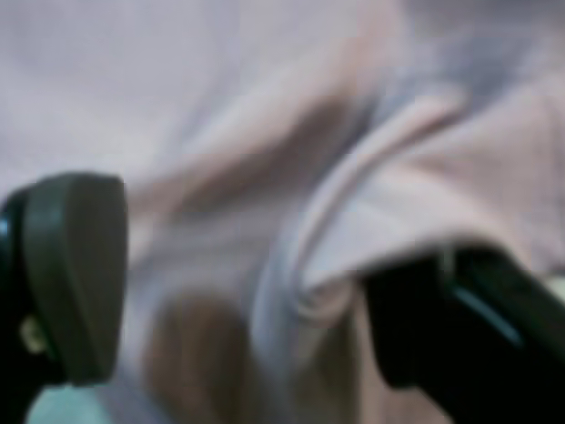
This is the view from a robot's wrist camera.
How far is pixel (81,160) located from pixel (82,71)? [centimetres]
Looks like 2.8 cm.
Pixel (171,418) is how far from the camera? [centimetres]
Somewhere near 13.1 cm.
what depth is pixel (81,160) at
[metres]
Depth: 0.141 m.
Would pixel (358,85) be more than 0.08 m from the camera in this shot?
yes
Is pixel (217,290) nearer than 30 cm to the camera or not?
yes
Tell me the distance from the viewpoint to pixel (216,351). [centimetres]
Pixel (216,351) sits about 13.4 cm away.
